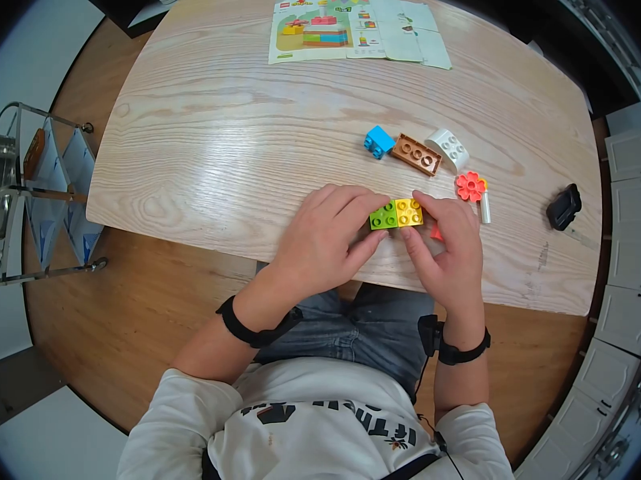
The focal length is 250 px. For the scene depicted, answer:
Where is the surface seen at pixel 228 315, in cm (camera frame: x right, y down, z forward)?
(-11.0, 8.9, 27.0)

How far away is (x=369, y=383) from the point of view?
12.34 inches

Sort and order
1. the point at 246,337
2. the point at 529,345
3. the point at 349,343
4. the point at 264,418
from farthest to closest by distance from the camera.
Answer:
the point at 529,345
the point at 349,343
the point at 246,337
the point at 264,418

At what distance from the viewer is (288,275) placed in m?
0.252

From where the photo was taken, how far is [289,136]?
0.302 metres

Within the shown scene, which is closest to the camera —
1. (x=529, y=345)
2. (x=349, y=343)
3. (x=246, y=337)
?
(x=246, y=337)

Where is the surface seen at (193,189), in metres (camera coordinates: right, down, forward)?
(-0.177, -0.073, 0.310)

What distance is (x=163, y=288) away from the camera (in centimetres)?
109.0

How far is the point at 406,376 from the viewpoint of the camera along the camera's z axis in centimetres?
40.6

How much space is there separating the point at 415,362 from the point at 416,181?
0.344 m

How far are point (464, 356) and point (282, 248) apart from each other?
279 millimetres

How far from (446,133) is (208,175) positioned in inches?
12.92

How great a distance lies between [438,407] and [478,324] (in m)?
0.188

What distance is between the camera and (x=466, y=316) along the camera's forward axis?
0.803 ft

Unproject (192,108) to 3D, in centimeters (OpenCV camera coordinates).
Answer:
(-19.9, -21.0, 30.9)

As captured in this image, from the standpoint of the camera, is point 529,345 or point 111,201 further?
point 529,345

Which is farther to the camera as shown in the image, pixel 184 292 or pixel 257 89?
pixel 184 292

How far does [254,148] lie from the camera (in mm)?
306

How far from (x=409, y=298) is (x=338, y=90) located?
39.4 centimetres

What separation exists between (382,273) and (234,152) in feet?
0.828

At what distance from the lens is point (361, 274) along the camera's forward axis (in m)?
0.302

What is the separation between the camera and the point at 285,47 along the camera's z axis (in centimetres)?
29.9

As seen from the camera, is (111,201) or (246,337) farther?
(111,201)
